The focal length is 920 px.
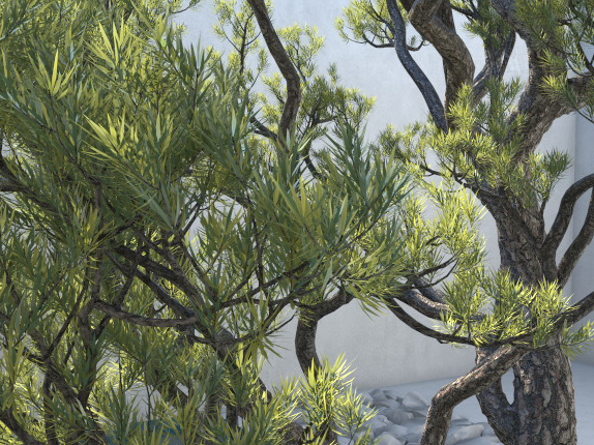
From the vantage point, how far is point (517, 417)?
210 cm

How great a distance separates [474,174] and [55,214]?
1.08m

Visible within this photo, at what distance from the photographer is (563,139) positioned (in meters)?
6.11

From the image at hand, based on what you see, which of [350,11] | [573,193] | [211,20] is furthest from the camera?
[211,20]

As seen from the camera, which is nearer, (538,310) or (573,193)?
(538,310)

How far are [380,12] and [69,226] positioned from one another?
195cm

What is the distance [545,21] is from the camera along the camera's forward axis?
1.35m

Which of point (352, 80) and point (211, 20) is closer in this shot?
point (211, 20)

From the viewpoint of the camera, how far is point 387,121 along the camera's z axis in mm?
5398

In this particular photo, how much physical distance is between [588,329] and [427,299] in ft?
4.37

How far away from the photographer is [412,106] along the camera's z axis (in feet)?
18.0

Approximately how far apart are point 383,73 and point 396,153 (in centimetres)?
303

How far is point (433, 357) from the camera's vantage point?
5652 mm

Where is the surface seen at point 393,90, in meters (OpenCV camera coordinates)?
(0.57, -0.78, 5.41)

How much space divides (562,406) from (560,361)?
106mm

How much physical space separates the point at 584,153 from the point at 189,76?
5915 millimetres

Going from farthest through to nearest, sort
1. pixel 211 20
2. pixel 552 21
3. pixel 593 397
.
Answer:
pixel 593 397, pixel 211 20, pixel 552 21

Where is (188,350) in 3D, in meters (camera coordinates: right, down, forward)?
(-0.12, 0.14, 0.99)

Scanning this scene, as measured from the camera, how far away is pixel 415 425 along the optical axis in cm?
448

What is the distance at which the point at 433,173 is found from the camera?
95.9 inches

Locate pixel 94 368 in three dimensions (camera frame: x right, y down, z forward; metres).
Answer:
(-0.15, 0.11, 0.68)

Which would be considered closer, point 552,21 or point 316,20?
point 552,21

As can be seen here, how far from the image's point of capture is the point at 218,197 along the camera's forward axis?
1.81 feet
